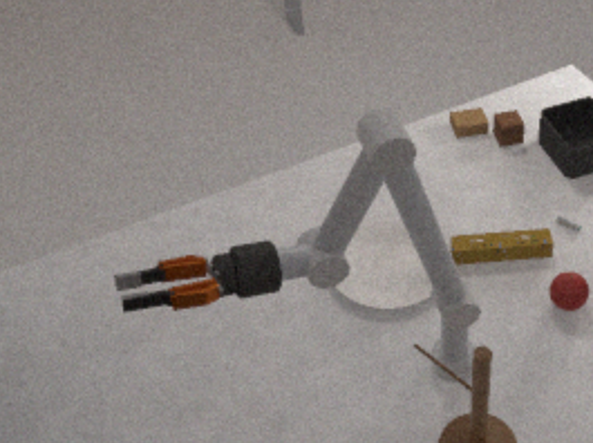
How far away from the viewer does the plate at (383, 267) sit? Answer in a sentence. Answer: The plate at (383, 267) has a depth from the camera of 1.73 m.
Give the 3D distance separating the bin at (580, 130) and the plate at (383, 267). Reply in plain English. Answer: Straight-line distance, the bin at (580, 130) to the plate at (383, 267): 0.59 m.
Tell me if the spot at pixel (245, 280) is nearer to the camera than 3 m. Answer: yes
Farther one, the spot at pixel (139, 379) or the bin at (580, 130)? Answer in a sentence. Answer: Checking the spot at pixel (139, 379) against the bin at (580, 130), the farther from the camera turns out to be the bin at (580, 130).
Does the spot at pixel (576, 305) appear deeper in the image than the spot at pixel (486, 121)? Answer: no
